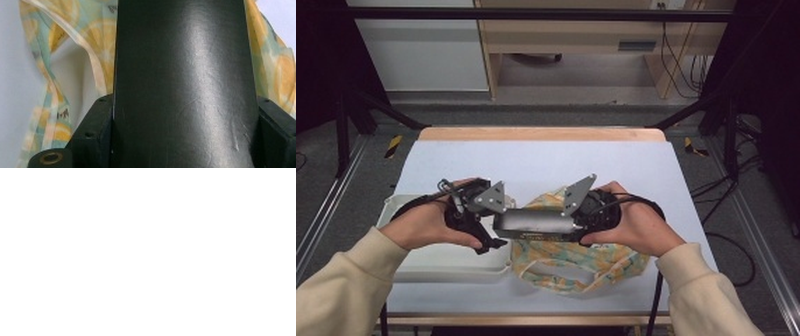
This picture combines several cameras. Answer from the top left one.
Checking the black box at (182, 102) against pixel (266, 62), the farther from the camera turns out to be pixel (266, 62).
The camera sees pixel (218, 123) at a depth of 83 mm.
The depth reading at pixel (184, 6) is 99 mm.
